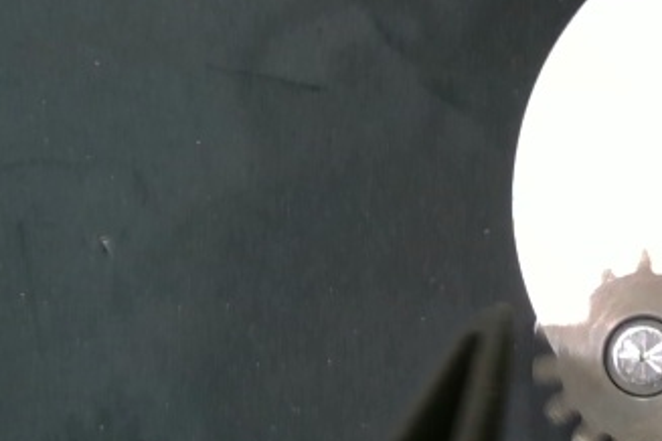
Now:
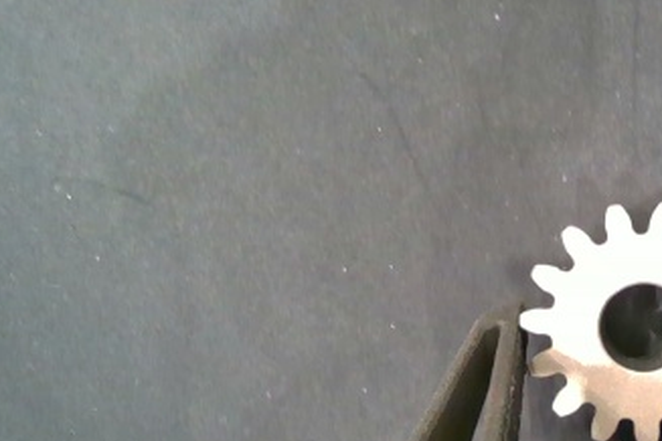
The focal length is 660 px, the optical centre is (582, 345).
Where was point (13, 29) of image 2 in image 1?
out of view
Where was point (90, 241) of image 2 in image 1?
out of view
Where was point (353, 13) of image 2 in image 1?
out of view
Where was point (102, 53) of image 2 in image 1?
out of view
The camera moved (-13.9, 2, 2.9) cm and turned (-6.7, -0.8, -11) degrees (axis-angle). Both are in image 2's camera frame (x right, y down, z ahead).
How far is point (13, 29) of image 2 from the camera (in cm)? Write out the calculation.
Match in image 1: out of view, so can't triangulate
Depth by eye ≈ 13.8 cm
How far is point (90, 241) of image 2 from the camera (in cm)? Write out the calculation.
Match in image 1: out of view, so can't triangulate
Depth by eye ≈ 14.3 cm
